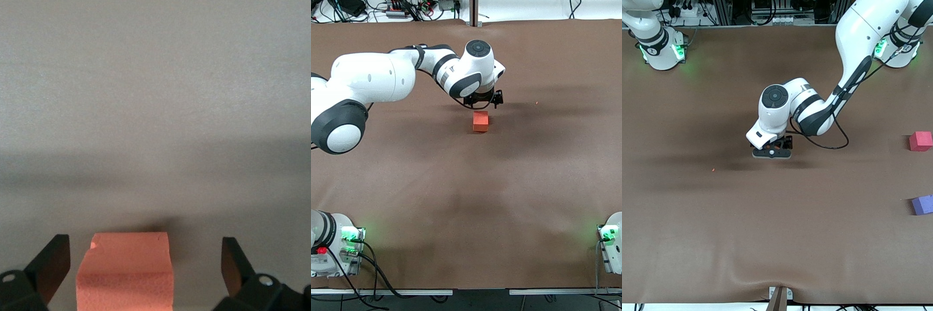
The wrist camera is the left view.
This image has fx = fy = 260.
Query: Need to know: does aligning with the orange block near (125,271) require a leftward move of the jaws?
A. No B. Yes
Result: B
